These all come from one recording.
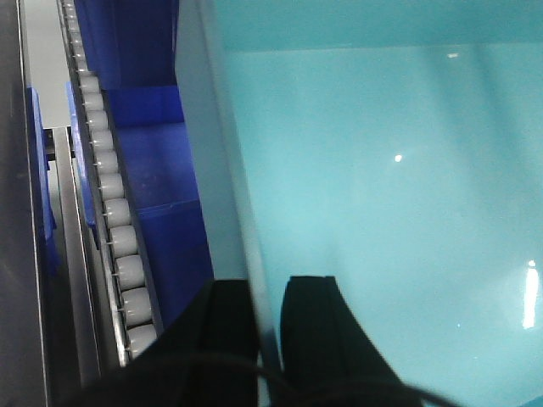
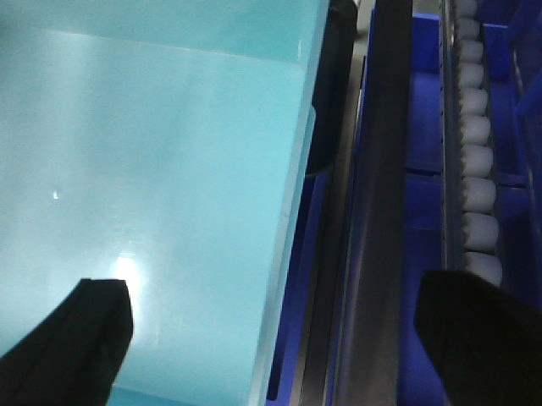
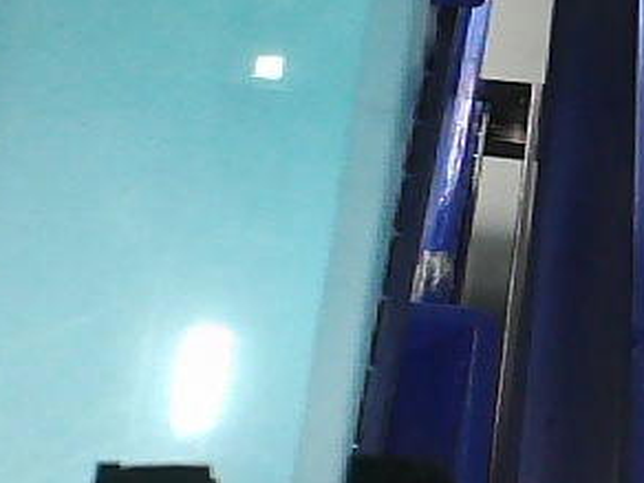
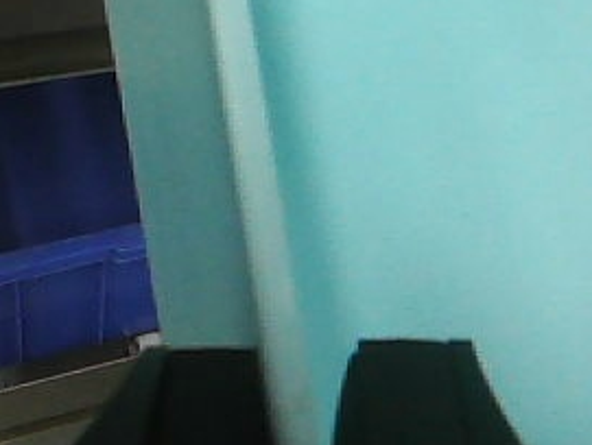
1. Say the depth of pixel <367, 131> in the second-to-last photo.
It's 14.4 cm away.
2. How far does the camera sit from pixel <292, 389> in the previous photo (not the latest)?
It's roughly 22.3 cm from the lens.
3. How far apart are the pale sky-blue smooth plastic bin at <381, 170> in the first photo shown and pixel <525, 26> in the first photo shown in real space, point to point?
About 14.2 cm, straight-line.
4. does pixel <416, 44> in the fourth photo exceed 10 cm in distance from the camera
Yes.
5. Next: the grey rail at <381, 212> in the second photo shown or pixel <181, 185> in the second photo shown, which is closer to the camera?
Pixel <181, 185> in the second photo shown, it seems.
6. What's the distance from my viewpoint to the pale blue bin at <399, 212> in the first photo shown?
It's roughly 23.0 cm from the lens.
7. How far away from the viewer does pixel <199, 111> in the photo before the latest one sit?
Close to 21.6 cm.
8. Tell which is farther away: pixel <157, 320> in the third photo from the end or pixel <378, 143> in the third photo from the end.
Pixel <378, 143> in the third photo from the end is more distant.
